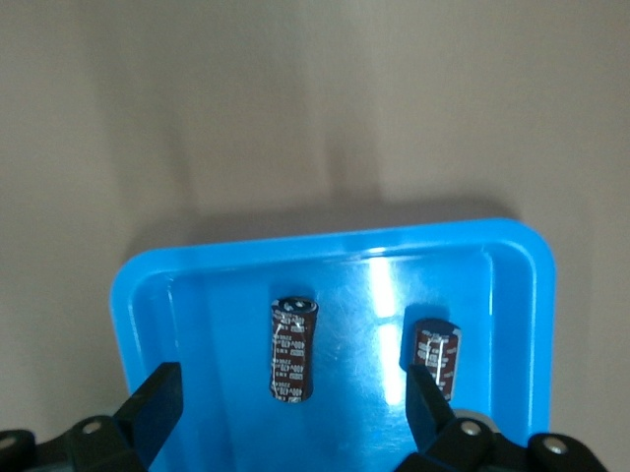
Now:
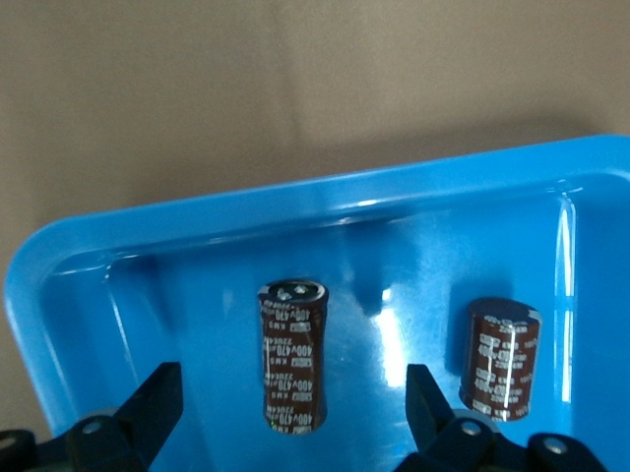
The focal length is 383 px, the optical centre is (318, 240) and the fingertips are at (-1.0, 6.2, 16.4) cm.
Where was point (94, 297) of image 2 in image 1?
[160, 301]
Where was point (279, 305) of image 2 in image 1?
[284, 313]
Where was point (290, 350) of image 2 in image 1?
[290, 344]
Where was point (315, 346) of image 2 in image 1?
[306, 342]
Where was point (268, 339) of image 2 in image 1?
[276, 336]
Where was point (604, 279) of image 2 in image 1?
[510, 309]
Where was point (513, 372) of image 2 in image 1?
[440, 369]
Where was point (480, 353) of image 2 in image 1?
[419, 356]
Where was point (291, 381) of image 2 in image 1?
[289, 365]
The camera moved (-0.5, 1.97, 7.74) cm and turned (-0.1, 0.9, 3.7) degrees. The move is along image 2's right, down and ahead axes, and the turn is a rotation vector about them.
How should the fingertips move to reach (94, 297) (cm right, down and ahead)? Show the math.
In image 1: (160, 301)
Lens distortion: small
Corrected for the turn = (160, 301) rotated by (0.1, -0.9, -3.7) degrees = (157, 311)
Parallax in x = 157 − 94 = 63 px
Pixels from centre = 157 − 318 = -161 px
Depth = (focal length × move right − pixels from centre × move ahead) / parallax = (383 × (-0.5) − (-161) × 7.74) / 63 = (-191.5 − (-1246.14)) / 63 = 1054.64 / 63 = 16.7 cm
Right of the camera = (x − centre x) × depth / focal length = (94 − 318) × 16.7 / 383 = -9.8 cm
Down from the camera = (y − centre y) × depth / focal length = (297 − 240) × 16.7 / 383 = 2.5 cm
From the fingertips = (right, down, depth) − fingertips = (-9.8, 2.5, 16.7) − (-1.0, 6.2, 16.4) = (-8.8, -3.7, 0.3) cm
Would the fingertips close on that exact spot? no
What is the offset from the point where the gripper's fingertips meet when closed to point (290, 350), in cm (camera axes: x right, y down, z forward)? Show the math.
In image 1: (290, 344)
Lens distortion: small
Corrected for the turn = (290, 344) rotated by (0.1, -0.9, -3.7) degrees = (291, 345)
Parallax in y = 345 − 350 = -5 px, too small to triangulate
Depth by eye ≈ 15.1 cm
Right of the camera = (x − centre x) × depth / focal length = (290 − 318) × 15.1 / 383 = -1.1 cm
Down from the camera = (y − centre y) × depth / focal length = (350 − 240) × 15.1 / 383 = 4.3 cm
From the fingertips = (right, down, depth) − fingertips = (-1.1, 4.3, 15.1) − (-1.0, 6.2, 16.4) = (-0.1, -1.9, -1.3) cm
Would the fingertips close on that exact spot? no
